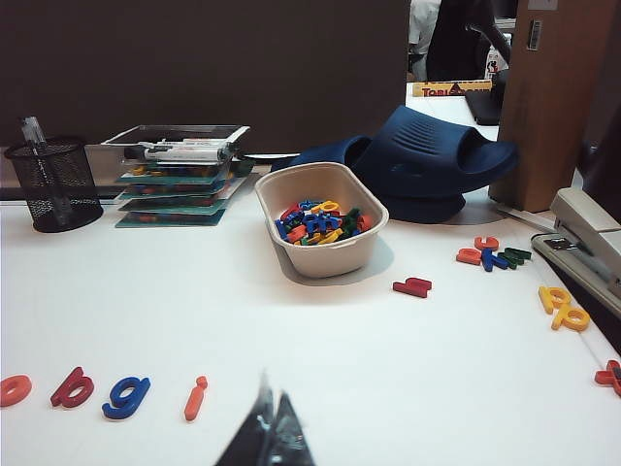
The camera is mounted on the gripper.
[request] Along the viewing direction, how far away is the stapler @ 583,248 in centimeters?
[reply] 42.6
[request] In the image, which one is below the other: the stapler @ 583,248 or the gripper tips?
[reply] The gripper tips
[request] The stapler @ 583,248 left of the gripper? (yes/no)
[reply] No
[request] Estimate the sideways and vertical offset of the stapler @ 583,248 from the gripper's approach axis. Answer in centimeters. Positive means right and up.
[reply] [25.9, -15.4]
